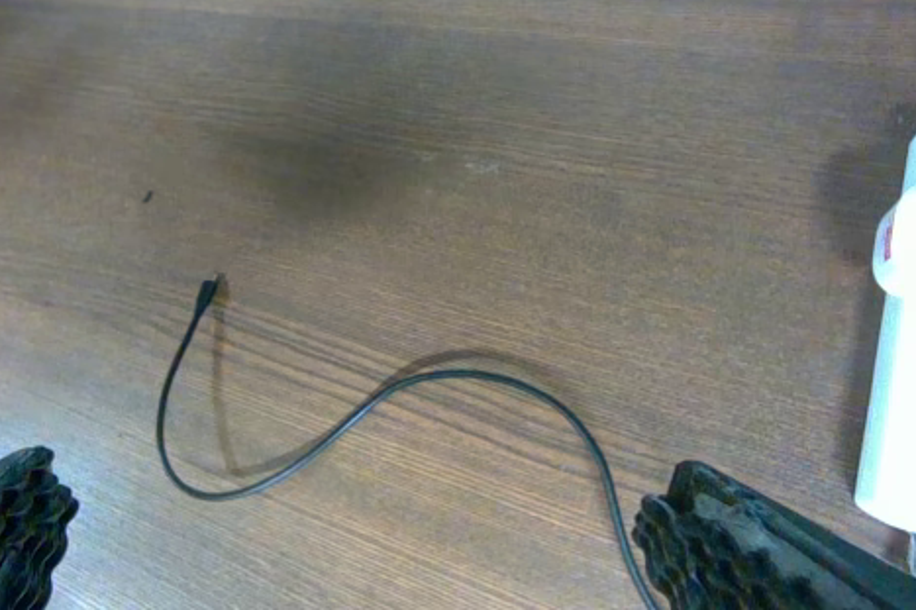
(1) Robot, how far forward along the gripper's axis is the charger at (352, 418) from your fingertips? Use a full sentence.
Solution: Projected onto the approach axis, the distance from the fingertips to the charger at (352, 418) comes to 23.6 cm.
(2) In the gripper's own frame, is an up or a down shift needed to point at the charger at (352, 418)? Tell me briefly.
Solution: Move down.
